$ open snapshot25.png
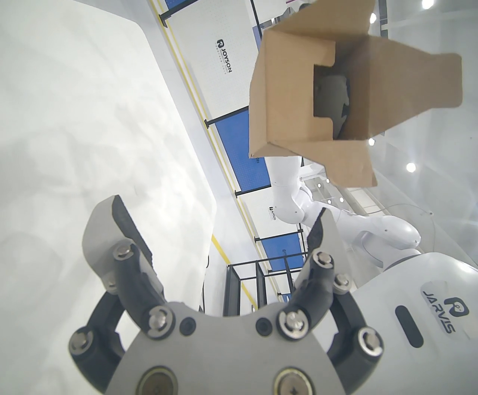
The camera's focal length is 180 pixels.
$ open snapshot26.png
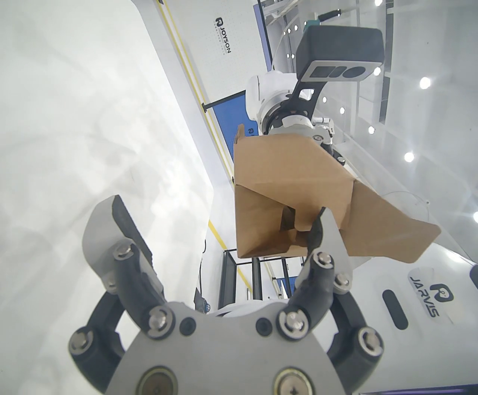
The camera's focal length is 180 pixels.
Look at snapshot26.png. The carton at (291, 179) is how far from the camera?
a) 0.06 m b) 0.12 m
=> b
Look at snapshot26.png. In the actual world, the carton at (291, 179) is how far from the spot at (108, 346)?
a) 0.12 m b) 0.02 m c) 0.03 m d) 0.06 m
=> a
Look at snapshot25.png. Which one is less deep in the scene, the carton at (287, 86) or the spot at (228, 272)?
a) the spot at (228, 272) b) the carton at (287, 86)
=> b
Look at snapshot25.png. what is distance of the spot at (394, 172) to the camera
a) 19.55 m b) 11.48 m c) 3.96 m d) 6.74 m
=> c
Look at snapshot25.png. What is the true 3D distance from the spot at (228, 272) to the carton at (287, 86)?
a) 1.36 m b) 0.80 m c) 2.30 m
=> c
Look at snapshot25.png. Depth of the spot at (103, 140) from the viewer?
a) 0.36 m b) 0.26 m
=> b
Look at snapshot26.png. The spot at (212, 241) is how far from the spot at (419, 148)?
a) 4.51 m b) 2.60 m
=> a
